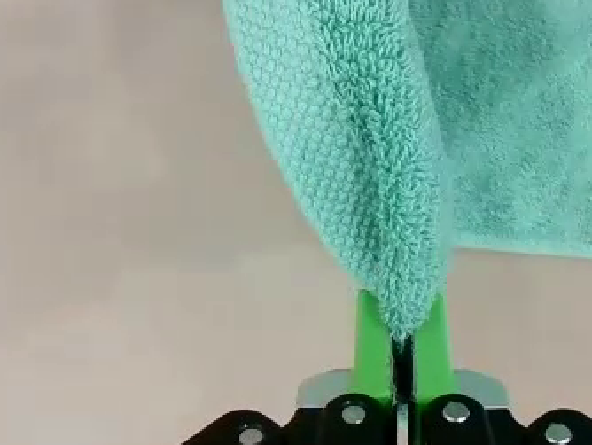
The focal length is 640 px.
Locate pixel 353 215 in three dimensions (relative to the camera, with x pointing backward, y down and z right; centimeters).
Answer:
(-13.0, -0.1, 1.2)

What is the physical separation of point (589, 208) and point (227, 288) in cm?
16.5

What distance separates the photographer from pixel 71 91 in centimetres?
26.9

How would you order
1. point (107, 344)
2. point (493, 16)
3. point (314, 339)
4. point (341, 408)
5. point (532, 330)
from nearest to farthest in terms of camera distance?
point (341, 408)
point (493, 16)
point (532, 330)
point (314, 339)
point (107, 344)

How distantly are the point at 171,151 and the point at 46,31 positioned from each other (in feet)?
0.253

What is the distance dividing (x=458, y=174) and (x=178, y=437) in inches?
8.63

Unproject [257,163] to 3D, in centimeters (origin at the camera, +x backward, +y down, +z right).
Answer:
(-26.7, -2.4, -1.6)

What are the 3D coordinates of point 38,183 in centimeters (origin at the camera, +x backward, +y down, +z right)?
(-29.4, -1.7, -12.5)

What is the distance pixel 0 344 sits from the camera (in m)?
0.350

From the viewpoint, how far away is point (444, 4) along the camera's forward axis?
222 mm

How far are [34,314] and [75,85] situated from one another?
0.135 meters

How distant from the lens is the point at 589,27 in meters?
0.215

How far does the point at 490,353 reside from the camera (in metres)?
0.290

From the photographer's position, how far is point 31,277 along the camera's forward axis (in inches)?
12.63

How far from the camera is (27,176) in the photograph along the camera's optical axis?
29.4 centimetres

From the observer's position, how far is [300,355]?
1.011 ft

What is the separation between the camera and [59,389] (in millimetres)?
355

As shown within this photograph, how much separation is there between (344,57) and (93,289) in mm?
233

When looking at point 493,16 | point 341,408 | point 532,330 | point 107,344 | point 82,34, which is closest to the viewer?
point 341,408

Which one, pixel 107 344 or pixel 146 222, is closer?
pixel 146 222

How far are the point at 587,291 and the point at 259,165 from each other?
0.155 metres

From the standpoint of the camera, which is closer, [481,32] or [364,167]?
[364,167]
